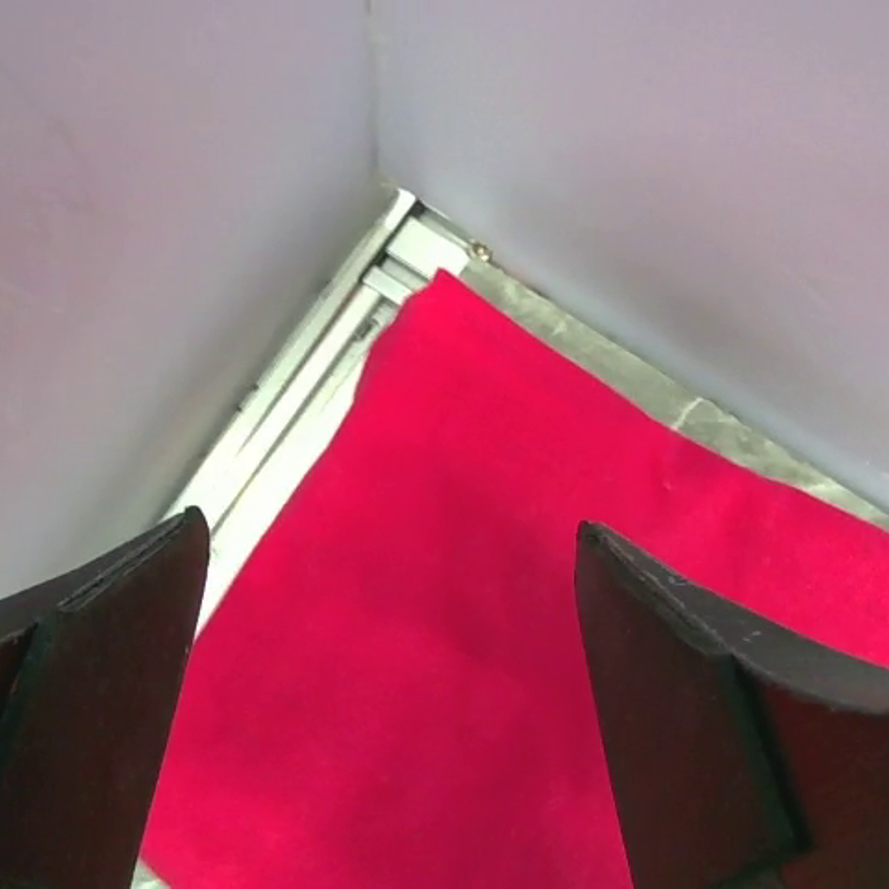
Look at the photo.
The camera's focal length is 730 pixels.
Query: Quick one: lateral offset from the jaws to the cloth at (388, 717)?
Result: Left by 0.5 centimeters
Query: Tell me the along-axis distance from the gripper's tips to the cloth.
Result: 0.9 centimeters
